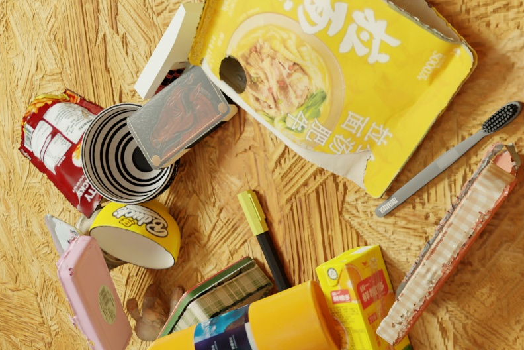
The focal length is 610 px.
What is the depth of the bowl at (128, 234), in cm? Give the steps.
Opposite edges: (89, 233), (181, 233)
Physical size across the view: about 12.1 cm
Apparent size = 181 - 89 = 92 px
Distance from the camera = focal length * physical size / apparent size = 610 * 12.1 / 92 = 80.2 cm
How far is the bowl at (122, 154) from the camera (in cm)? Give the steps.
Opposite edges: (98, 113), (153, 199)
Physical size across the view: about 12.6 cm
Apparent size = sqrt((153 - 98)^2 + (199 - 113)^2) = 102 px
Distance from the camera = focal length * physical size / apparent size = 610 * 12.6 / 102 = 75.4 cm
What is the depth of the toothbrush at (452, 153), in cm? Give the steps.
Opposite edges: (376, 216), (521, 102)
Physical size across the view: about 15.1 cm
Apparent size = sqrt((521 - 376)^2 + (216 - 102)^2) = 184 px
Distance from the camera = focal length * physical size / apparent size = 610 * 15.1 / 184 = 50.1 cm
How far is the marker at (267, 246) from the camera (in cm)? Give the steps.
Opposite edges: (245, 191), (285, 289)
Physical size across the view: about 11.9 cm
Apparent size = sqrt((285 - 245)^2 + (289 - 191)^2) = 106 px
Distance from the camera = focal length * physical size / apparent size = 610 * 11.9 / 106 = 68.5 cm
